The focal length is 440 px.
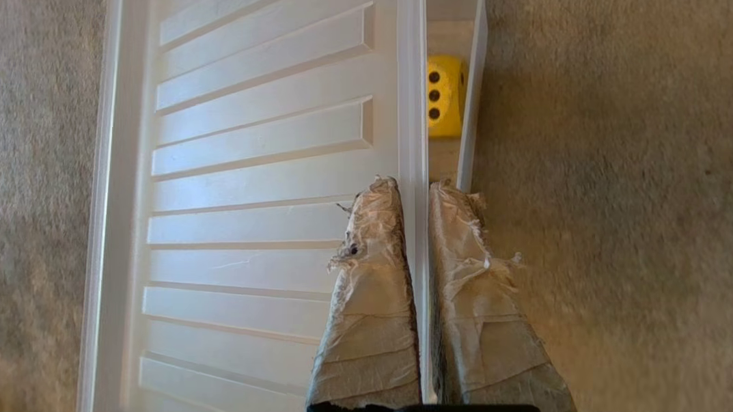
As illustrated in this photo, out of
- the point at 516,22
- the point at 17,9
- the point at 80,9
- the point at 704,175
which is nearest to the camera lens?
the point at 704,175

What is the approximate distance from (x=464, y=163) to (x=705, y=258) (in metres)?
0.162

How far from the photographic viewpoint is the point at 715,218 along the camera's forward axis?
0.263 m

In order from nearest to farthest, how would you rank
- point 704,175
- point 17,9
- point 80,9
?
point 704,175 < point 80,9 < point 17,9

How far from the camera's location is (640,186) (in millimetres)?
278

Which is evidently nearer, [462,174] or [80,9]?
[462,174]

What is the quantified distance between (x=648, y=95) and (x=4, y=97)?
68.1 centimetres

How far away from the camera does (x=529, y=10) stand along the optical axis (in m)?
0.299

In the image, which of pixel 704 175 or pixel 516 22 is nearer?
pixel 704 175

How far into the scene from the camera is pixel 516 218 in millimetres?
311

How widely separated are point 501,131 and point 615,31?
91mm

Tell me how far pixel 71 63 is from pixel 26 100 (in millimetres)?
93

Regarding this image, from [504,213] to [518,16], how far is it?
0.135m

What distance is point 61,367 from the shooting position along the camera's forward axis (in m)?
0.548

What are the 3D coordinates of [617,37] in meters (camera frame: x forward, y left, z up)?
(0.279, -0.159, 0.107)

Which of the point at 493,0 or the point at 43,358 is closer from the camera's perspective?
the point at 493,0

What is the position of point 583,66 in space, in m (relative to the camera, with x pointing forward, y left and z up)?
(0.288, -0.142, 0.091)

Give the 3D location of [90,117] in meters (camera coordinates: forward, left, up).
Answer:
(0.486, 0.300, 0.096)

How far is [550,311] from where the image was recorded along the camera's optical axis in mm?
305

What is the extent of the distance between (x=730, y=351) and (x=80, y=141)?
613mm

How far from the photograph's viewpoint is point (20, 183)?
550 millimetres

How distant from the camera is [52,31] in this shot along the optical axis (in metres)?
0.502

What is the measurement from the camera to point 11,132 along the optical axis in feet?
1.802
